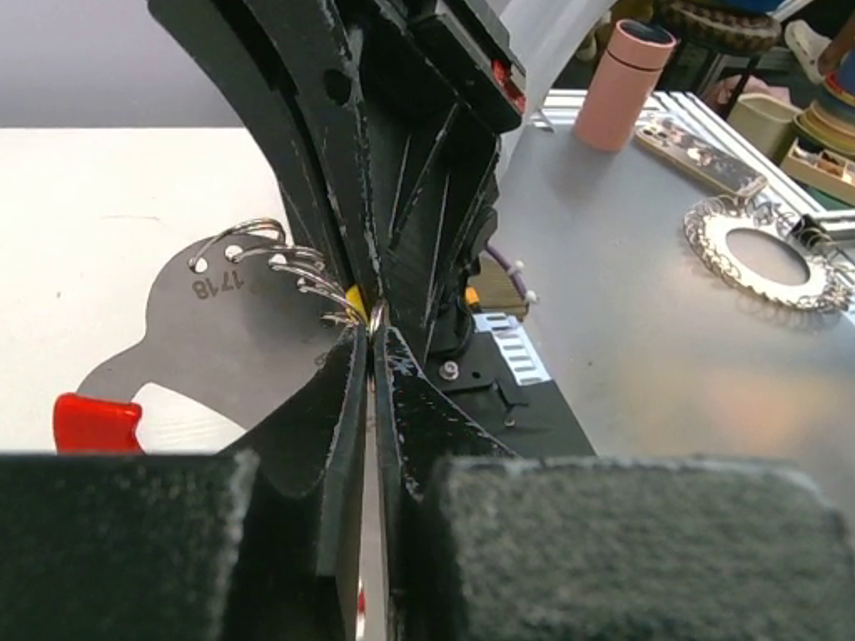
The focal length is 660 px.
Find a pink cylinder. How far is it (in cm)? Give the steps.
Position in the image: (625, 82)
Endpoints: (598, 148), (648, 25)
Apparent size = √((648 − 598)² + (148 − 25)²) = 133 px
Actual size ≈ 14.2 cm
Depth = focal length × actual size ÷ apparent size = 660 × 14.2 ÷ 133 = 70.5 cm
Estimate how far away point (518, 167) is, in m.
0.706
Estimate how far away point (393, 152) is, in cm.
18.7
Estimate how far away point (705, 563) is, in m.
0.031
